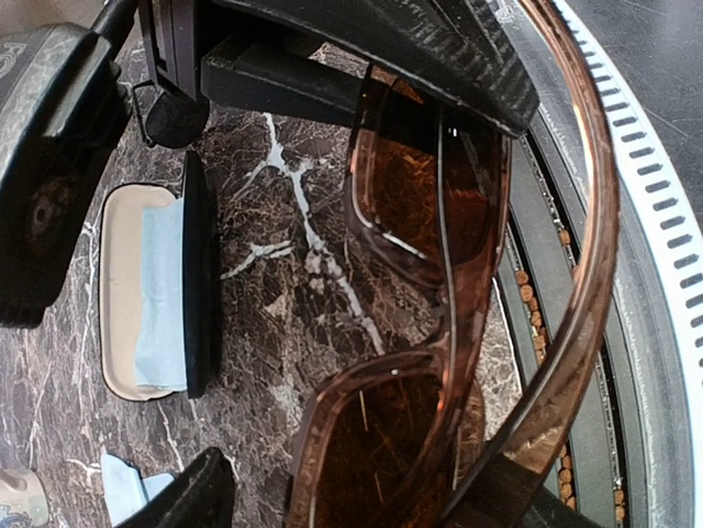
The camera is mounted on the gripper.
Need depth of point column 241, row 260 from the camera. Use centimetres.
approximately 24.2 cm
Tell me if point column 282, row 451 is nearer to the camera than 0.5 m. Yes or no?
yes
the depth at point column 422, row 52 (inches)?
approximately 2.5 in
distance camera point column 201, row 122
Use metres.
approximately 0.279 m
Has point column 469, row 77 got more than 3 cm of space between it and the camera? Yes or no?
yes
